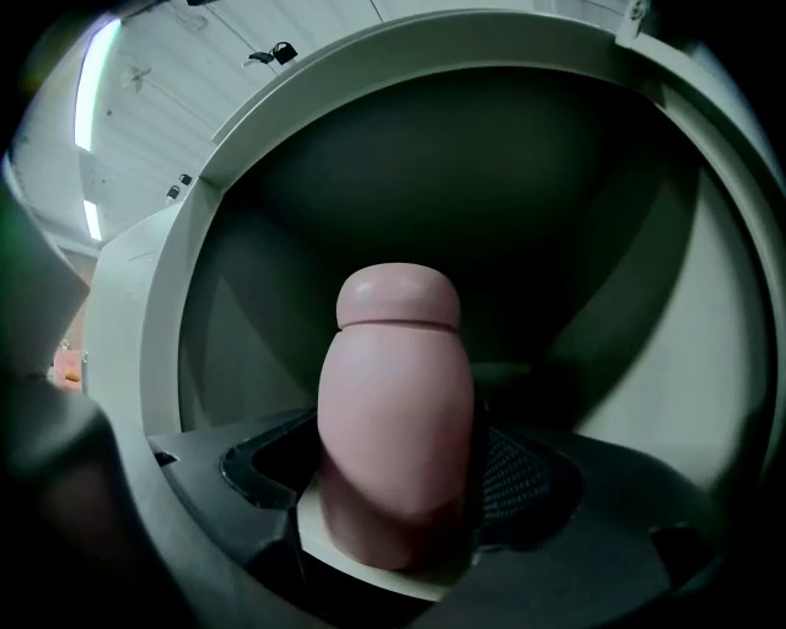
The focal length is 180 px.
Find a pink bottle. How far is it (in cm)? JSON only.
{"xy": [397, 378], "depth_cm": 5.9}
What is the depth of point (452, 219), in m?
0.16
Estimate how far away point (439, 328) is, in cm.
7.0
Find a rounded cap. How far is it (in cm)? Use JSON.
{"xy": [397, 291], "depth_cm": 6.9}
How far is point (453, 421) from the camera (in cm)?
6.2
